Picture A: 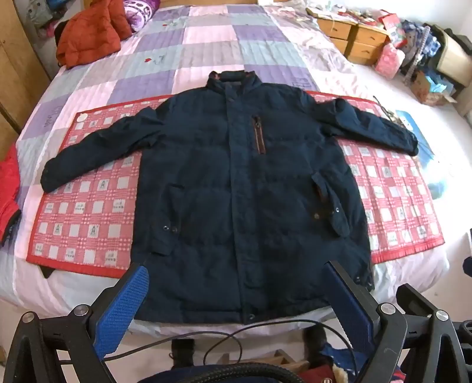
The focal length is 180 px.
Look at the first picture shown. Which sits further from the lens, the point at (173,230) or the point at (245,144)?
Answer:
point at (245,144)
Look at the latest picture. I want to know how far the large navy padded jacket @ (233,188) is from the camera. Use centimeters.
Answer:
44
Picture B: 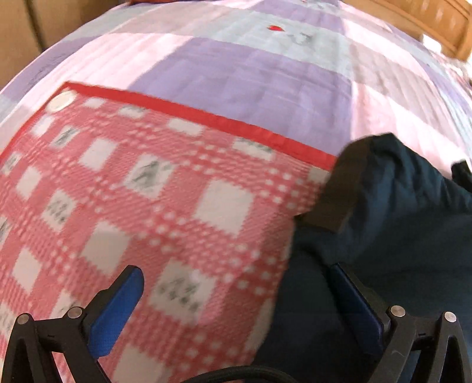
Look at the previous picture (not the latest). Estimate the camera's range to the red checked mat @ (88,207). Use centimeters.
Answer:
45
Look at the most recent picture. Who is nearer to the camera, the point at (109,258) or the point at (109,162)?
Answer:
point at (109,258)
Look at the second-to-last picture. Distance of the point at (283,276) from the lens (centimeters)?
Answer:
37
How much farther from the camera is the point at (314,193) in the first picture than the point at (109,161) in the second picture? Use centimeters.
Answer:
29
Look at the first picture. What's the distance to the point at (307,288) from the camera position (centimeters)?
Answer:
35
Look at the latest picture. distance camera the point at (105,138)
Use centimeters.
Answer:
15
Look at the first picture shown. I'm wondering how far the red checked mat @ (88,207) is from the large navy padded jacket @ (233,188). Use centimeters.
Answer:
43
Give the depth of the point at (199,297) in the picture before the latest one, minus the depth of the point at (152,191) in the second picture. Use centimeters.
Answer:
22
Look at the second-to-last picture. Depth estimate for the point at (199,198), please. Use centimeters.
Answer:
44
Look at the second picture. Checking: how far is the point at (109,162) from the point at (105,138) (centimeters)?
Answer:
3
